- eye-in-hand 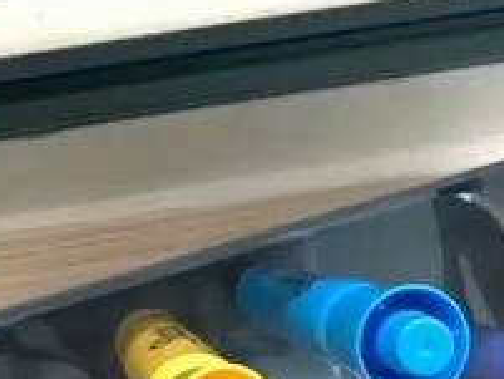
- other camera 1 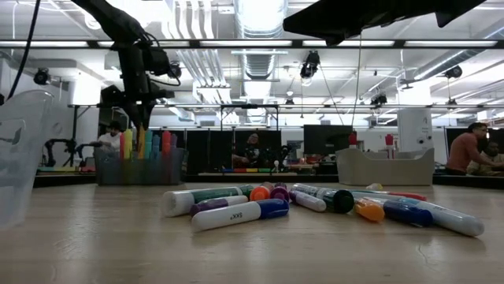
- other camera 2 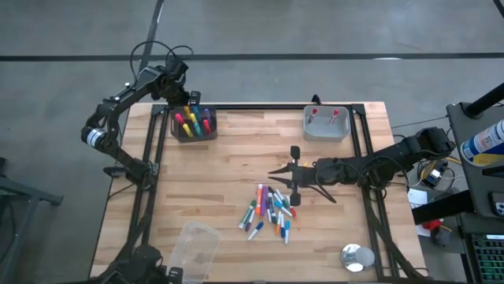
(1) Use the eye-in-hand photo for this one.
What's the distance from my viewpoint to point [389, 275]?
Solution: 25.3 cm
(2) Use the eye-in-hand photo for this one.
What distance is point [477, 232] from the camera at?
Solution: 25.8 cm
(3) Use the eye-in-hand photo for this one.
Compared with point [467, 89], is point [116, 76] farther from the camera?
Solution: no
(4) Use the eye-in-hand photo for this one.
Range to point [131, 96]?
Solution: 22.4 cm
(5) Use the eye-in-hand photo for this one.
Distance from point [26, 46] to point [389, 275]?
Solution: 12.8 cm
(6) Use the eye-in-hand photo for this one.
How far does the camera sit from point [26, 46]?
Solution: 23.5 cm
